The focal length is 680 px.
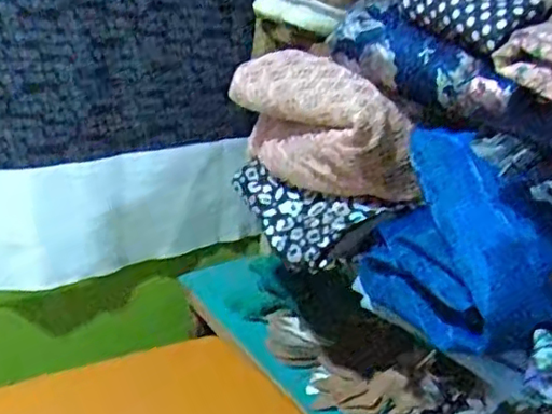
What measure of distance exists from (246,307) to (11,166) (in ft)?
1.527

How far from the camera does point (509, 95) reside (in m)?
0.730

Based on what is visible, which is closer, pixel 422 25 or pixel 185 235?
pixel 422 25

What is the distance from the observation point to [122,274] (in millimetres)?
1375

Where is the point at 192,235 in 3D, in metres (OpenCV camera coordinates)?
(-0.168, 0.058, 1.377)

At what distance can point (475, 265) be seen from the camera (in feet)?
2.378

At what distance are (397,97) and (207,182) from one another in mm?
531

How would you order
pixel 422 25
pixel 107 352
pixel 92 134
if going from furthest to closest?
pixel 107 352, pixel 92 134, pixel 422 25

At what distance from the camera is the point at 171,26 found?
1164 mm

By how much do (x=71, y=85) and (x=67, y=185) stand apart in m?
0.178

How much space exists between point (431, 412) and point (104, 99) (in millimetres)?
718

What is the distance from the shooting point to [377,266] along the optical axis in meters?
0.869

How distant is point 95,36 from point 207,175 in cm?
34.8

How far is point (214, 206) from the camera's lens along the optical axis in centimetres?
136.3

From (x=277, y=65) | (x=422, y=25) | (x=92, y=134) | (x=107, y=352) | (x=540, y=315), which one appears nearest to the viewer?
(x=540, y=315)

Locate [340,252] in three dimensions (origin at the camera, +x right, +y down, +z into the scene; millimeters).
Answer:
(88, 63, 940)

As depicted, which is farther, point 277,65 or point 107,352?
point 107,352

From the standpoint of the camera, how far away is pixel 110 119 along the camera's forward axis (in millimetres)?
1156

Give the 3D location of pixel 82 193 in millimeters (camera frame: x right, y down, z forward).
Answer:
(-337, -23, 1190)

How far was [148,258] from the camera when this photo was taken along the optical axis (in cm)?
133.7

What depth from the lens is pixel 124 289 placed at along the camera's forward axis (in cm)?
138.6

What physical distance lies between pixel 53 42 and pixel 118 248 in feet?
1.327

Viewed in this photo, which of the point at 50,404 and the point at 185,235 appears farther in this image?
the point at 185,235
